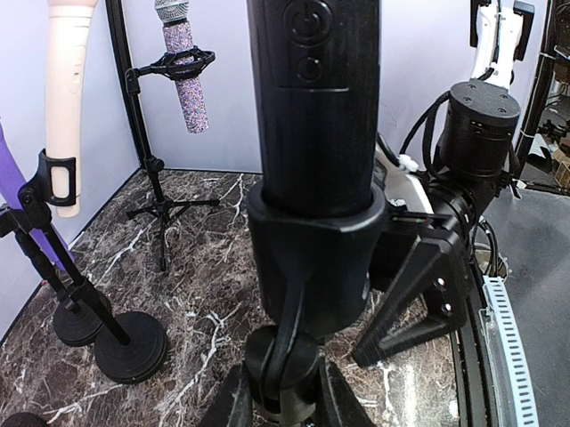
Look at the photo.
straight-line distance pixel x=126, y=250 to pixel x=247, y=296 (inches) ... 10.2
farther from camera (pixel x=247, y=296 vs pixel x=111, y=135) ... pixel x=111, y=135
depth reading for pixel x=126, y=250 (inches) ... 20.9
